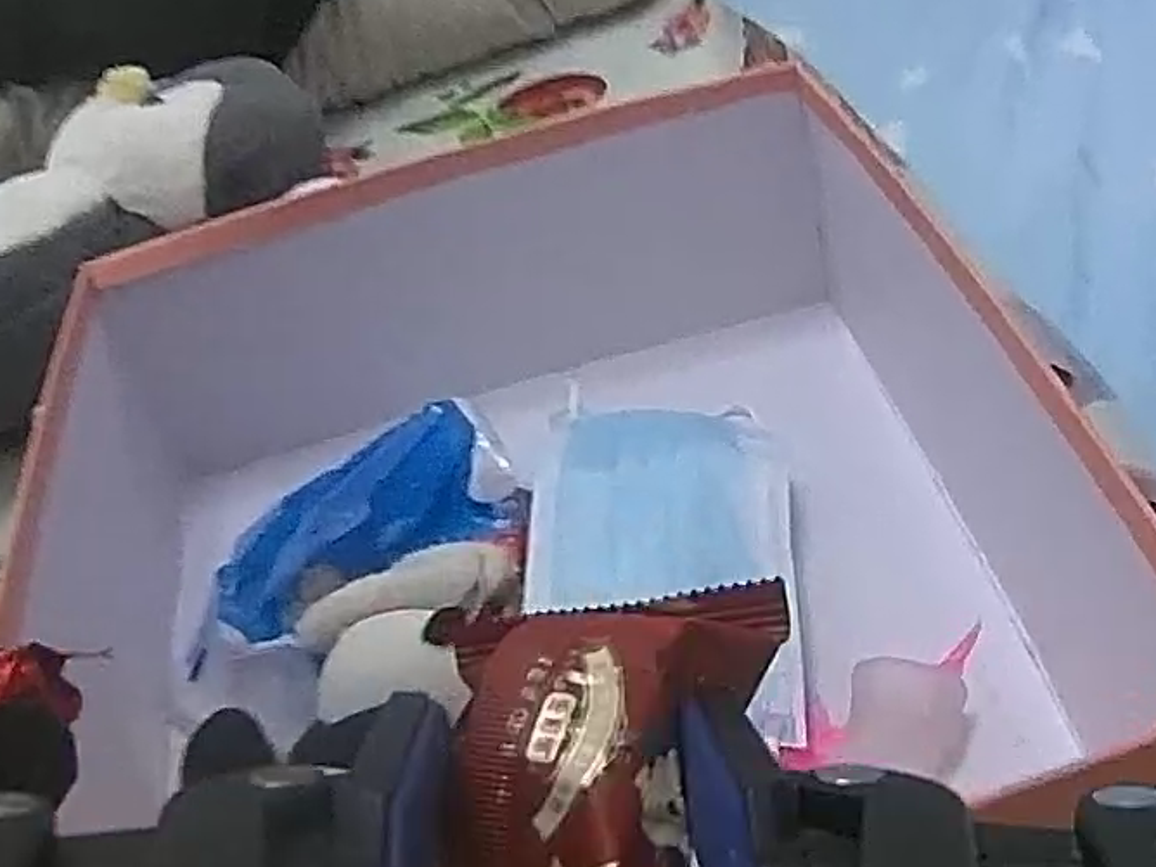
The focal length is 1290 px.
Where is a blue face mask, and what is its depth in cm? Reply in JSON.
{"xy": [672, 504], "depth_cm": 44.9}
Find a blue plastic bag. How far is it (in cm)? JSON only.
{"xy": [343, 523], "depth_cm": 45.5}
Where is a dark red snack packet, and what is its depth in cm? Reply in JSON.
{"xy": [559, 817], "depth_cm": 14.3}
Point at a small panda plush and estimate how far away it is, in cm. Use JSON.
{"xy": [376, 635], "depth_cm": 38.6}
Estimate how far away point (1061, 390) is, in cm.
31.5
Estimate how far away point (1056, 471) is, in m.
0.333
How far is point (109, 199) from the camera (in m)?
0.625
